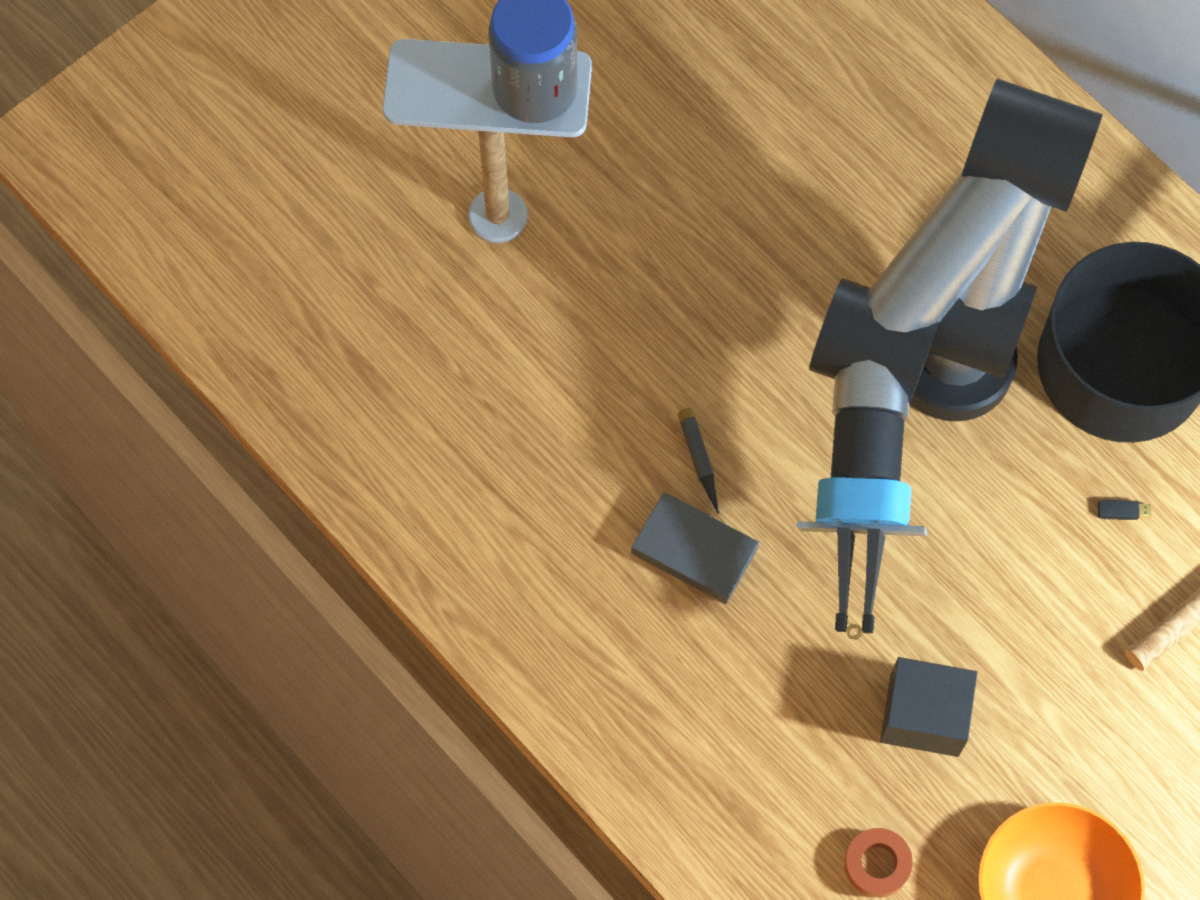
[INFO] the marker at (x=698, y=453) depth from viewpoint: 8 feet
[INFO] the plug at (x=1123, y=510) range from camera: 8 feet
[INFO] the spot at (x=581, y=45) range from camera: 8 feet
[INFO] the box at (x=695, y=547) camera distance: 8 feet
[INFO] the spot at (x=475, y=439) observed depth: 8 feet
